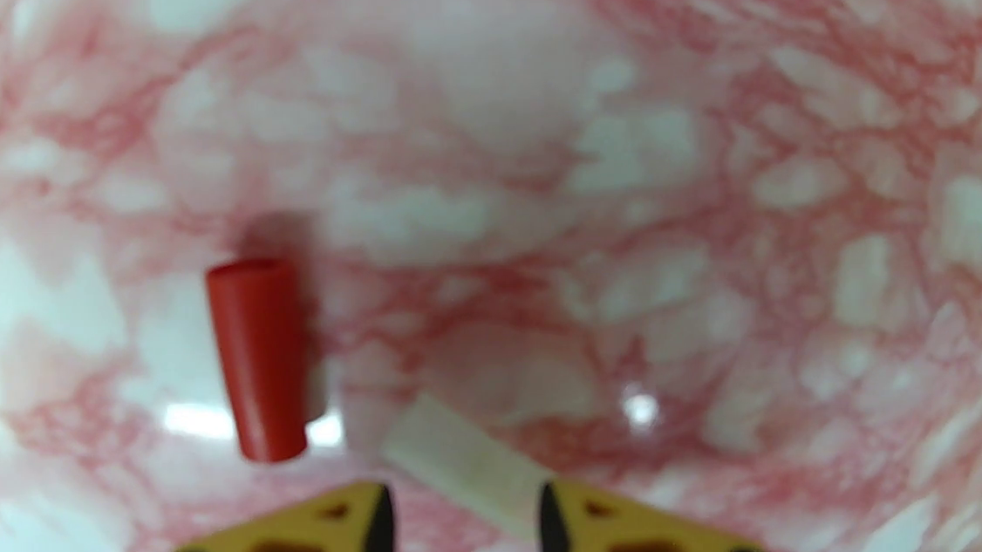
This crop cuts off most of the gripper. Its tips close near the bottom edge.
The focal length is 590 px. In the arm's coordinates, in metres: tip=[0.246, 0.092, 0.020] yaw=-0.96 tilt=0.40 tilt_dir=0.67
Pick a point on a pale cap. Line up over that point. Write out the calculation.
Pale cap: pixel (459, 471)
Where the gripper would land: (482, 452)
Gap right in the picture ≈ -0.005 m
Gap up in the picture ≈ -0.005 m
Picture right, in the arm's axes = (cos(yaw), sin(yaw)) = (cos(-0.96), sin(-0.96)) = (0.574, -0.819)
Picture up, in the arm's axes = (-sin(yaw), cos(yaw)) = (0.819, 0.574)
Move = gap right · picture right + gap up · picture up = -0.005 · (0.574, -0.819) + (-0.005) · (0.819, 0.574) = (-0.007, 0.001) m
Target = tip + move = (0.246, 0.092) + (-0.007, 0.001) = (0.239, 0.093) m
Length of the move = √((-0.007)² + 0.001²) = 0.007 m
Lined up already (within 0.02 m)? 0.007 < 0.02, so yes
